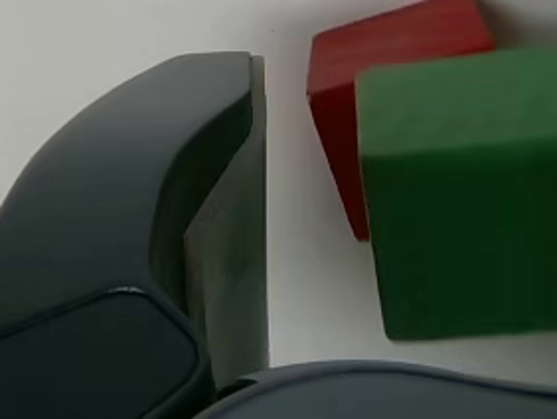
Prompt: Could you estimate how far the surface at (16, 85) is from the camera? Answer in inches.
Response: ~8.2in

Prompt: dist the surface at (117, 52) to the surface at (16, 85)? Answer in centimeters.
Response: ~3.2cm

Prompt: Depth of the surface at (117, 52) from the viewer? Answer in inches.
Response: ~7.9in

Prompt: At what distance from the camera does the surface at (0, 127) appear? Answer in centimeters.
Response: ~21.6cm

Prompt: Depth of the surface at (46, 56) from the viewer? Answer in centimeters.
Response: ~20.3cm

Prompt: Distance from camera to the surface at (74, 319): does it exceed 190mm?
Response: no

